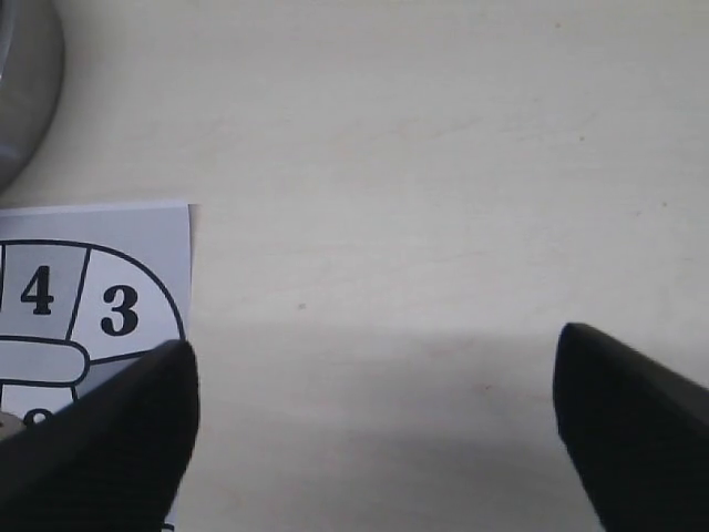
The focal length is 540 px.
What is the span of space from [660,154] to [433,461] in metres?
0.143

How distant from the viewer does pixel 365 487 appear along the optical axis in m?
0.212

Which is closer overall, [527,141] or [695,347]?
[695,347]

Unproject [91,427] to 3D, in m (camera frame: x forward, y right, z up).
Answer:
(0.079, -0.038, -0.026)

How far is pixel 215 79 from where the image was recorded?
0.258 metres

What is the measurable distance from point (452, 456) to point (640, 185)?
12.4 cm

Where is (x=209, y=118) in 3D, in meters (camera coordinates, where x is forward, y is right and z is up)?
(0.256, -0.067, 0.059)

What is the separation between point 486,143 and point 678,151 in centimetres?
6.9

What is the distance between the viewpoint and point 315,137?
241 millimetres

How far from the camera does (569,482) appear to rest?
19.6 cm

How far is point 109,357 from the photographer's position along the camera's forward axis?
0.817 feet

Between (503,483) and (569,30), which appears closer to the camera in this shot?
(503,483)

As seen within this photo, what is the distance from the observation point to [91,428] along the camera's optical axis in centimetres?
7.9

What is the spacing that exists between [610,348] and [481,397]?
0.111 m

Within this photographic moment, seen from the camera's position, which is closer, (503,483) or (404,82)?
(503,483)

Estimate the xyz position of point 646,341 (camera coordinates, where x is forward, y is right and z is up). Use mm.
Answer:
(197, 105, -35)

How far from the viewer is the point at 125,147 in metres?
0.264

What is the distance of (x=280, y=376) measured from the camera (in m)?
0.228

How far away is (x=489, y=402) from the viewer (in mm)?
206

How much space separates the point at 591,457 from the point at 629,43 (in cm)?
17.6

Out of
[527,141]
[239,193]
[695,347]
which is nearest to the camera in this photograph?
[695,347]

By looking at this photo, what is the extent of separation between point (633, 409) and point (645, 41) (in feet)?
0.586

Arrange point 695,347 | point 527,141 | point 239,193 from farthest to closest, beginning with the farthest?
point 239,193
point 527,141
point 695,347
